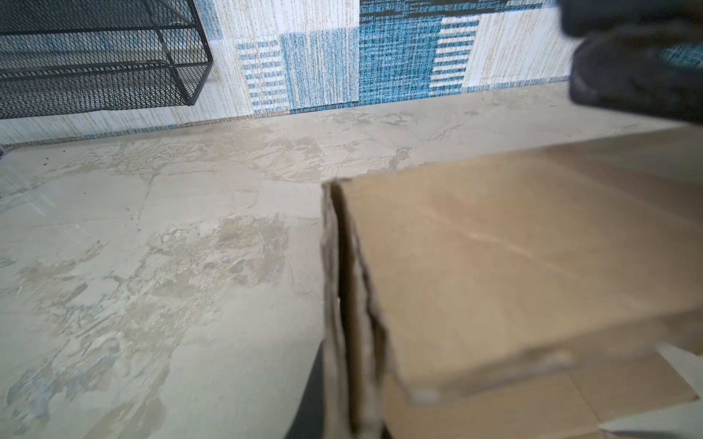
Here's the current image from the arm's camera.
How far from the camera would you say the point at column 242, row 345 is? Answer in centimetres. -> about 18.4 centimetres
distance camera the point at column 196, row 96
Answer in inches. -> about 11.5 inches
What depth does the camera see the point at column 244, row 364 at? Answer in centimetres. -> about 17.5 centimetres
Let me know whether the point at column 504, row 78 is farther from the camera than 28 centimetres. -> yep
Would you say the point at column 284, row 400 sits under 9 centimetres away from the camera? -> nope
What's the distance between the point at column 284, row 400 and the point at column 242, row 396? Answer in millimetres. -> about 29 millimetres
